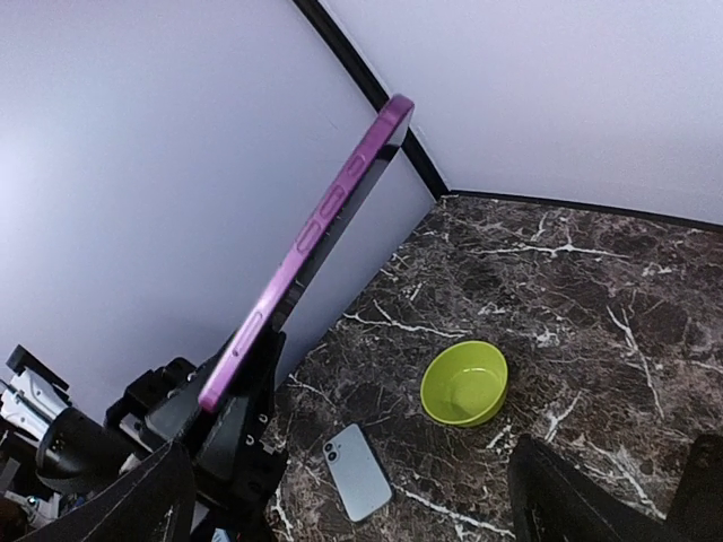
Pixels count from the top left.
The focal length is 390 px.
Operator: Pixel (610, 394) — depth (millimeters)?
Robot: 354 millimeters
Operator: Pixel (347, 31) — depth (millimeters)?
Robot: 668 millimeters
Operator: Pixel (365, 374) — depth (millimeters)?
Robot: 618 millimeters
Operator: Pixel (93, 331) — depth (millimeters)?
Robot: 571 millimeters
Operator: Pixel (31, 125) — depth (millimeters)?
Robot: 453 millimeters
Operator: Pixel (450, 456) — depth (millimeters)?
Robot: 430 millimeters
